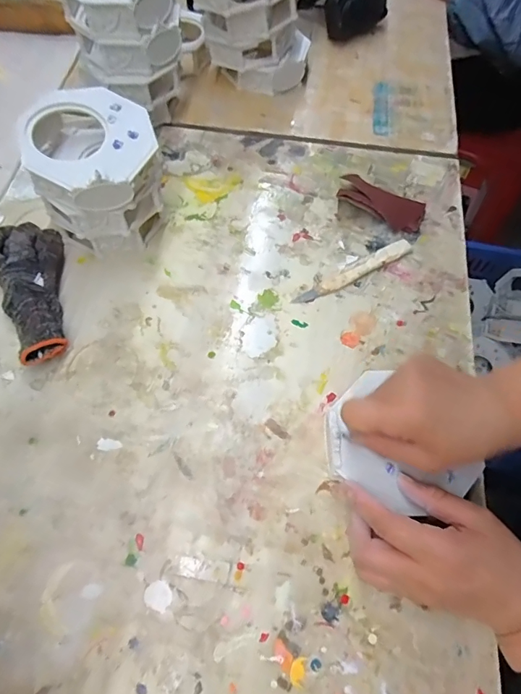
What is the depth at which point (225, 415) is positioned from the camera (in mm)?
384

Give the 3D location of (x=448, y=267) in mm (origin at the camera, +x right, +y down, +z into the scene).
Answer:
(203, -87, 463)

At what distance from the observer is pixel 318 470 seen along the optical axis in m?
0.360

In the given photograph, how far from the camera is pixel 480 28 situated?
27.00 inches

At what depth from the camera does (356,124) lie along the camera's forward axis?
0.567 metres

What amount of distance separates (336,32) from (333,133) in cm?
19.9

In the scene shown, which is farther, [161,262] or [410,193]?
[410,193]

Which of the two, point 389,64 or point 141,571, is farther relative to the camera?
point 389,64

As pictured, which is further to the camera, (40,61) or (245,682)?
(40,61)

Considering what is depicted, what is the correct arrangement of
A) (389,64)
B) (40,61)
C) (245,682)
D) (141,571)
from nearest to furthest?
(245,682) → (141,571) → (40,61) → (389,64)

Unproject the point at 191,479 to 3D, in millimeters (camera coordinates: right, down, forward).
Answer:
(-58, 111, 357)

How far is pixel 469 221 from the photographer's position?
113.4 centimetres

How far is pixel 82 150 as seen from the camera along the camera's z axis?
43.5 cm

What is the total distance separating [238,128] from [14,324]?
36.6cm

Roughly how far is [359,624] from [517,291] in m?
0.952

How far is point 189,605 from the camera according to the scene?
318mm

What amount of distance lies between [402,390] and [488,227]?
106.0cm

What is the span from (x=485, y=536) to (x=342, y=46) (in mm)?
688

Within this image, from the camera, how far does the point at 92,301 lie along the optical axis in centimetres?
43.5

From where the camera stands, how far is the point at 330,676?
296 mm

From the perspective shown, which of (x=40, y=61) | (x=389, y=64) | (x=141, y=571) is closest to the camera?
(x=141, y=571)

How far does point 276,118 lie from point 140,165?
263 mm

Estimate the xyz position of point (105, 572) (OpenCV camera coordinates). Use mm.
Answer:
(-119, 172, 327)
